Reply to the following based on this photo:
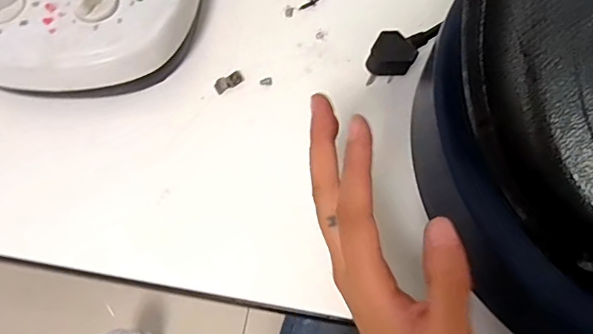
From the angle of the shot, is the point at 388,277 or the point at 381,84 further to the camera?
the point at 381,84

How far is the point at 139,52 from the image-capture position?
332mm

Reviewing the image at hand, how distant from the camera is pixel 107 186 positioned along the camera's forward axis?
347 millimetres

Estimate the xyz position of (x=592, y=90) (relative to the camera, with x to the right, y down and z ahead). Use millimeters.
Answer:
(136, -35, 221)

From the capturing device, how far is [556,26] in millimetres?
214

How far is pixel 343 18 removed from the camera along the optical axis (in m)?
0.390

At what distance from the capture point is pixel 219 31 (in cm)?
38.6

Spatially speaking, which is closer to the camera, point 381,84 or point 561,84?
point 561,84

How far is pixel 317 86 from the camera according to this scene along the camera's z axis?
1.199 feet

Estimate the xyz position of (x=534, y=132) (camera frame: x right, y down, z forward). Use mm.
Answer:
(111, -16, 224)

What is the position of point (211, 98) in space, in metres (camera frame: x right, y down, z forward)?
(-0.064, -0.051, 0.365)

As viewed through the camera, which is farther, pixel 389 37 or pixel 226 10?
pixel 226 10

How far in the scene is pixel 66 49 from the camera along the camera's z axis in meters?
0.325

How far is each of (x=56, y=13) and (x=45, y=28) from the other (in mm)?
13

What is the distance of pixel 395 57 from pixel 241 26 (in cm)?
12.9

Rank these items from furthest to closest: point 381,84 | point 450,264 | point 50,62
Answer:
1. point 381,84
2. point 50,62
3. point 450,264

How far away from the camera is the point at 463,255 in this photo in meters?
0.202

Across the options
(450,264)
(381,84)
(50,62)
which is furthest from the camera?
(381,84)

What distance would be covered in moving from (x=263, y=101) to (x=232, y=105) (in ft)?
0.076

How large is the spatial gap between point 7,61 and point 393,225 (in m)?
0.282

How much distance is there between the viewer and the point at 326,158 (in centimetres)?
23.7

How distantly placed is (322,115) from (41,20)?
0.223m
